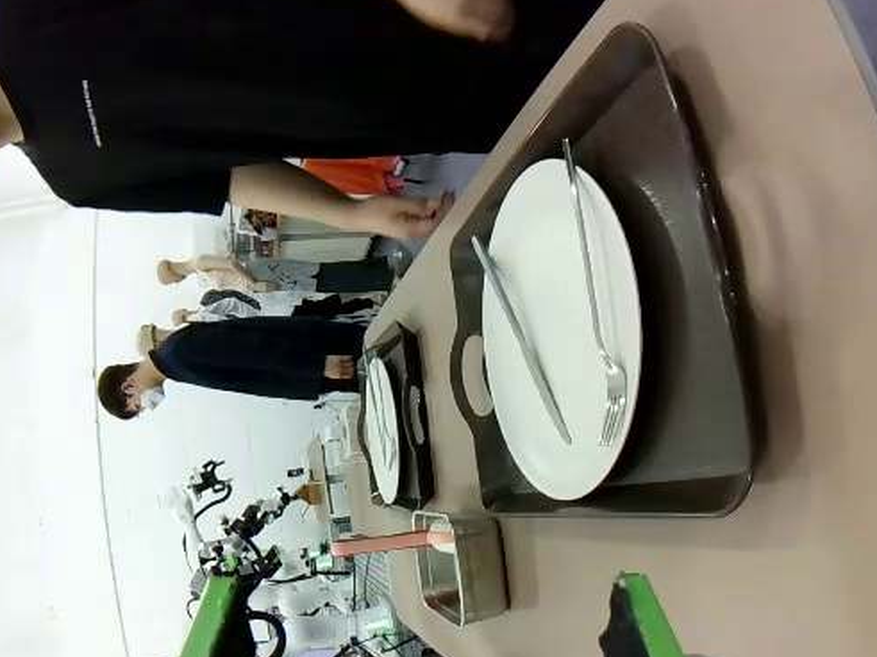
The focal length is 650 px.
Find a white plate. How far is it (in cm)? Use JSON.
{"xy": [536, 252], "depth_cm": 51.1}
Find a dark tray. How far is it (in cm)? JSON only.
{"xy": [686, 457], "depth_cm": 37.4}
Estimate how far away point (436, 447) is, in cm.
89.3
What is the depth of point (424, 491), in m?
0.94
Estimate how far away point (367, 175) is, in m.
3.23
